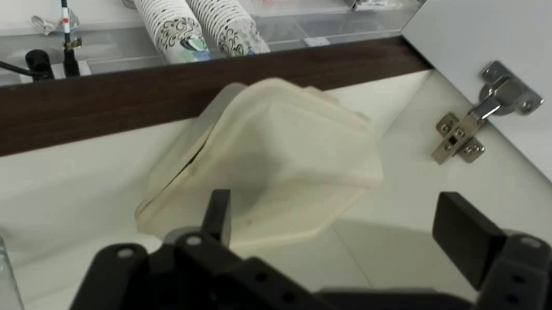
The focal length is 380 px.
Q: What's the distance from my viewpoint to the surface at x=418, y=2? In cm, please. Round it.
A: 129
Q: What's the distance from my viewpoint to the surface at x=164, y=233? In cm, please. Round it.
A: 28
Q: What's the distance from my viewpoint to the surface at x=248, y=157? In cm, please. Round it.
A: 25
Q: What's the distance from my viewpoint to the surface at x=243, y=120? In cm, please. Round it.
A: 23
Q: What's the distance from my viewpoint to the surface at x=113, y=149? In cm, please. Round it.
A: 25
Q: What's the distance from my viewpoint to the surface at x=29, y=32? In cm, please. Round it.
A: 73
